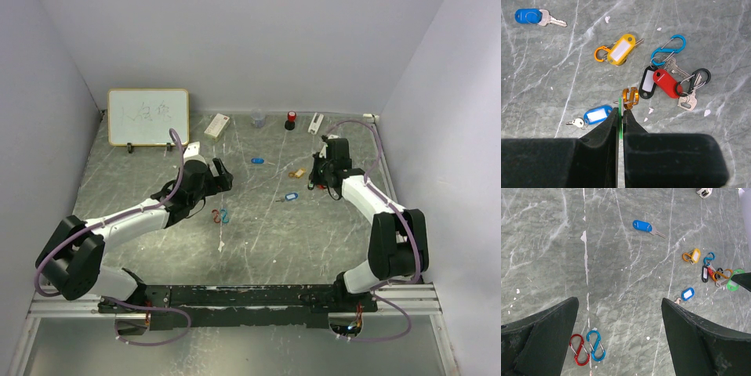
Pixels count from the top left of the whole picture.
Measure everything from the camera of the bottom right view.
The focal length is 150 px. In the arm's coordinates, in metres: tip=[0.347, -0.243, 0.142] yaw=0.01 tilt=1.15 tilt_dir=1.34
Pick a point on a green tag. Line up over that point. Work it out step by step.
Green tag: pixel (734, 283)
Going straight down, the gripper lands at: (590, 308)
Offset right in the image ~ 0.284 m
Offset up in the image ~ 0.058 m
Image right, in the arm's axes = (cos(yaw), sin(yaw)) = (cos(0.01), sin(0.01)) = (1.000, 0.010)
Image up, in the arm's axes = (-sin(yaw), cos(yaw)) = (-0.010, 1.000)
Move = offset right * image right + offset up * image up = 0.284 * (1.000, 0.010) + 0.058 * (-0.010, 1.000) = (0.283, 0.061) m
New position = tip + move = (0.347, -0.243) + (0.283, 0.061) = (0.630, -0.182) m
Distance to move = sqrt(0.283**2 + 0.061**2) = 0.289 m
Lined up already (within 0.02 m)? 0.289 >= 0.02, so no
